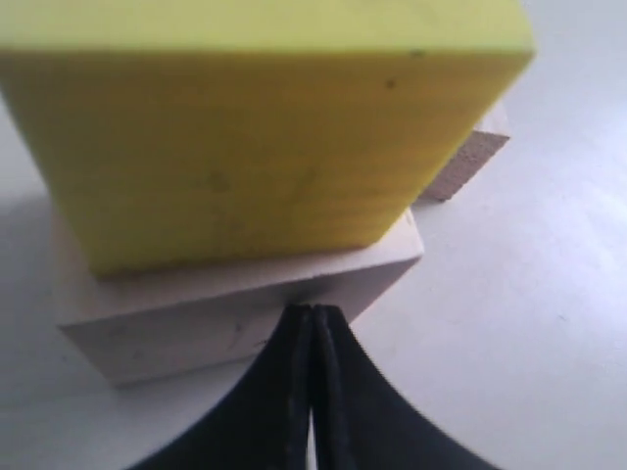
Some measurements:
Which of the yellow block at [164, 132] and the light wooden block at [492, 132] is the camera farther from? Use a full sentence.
Of the two, the yellow block at [164, 132] and the light wooden block at [492, 132], the farther is the light wooden block.

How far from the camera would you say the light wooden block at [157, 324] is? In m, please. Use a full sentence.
The distance between the lens and the light wooden block at [157, 324] is 0.100m.

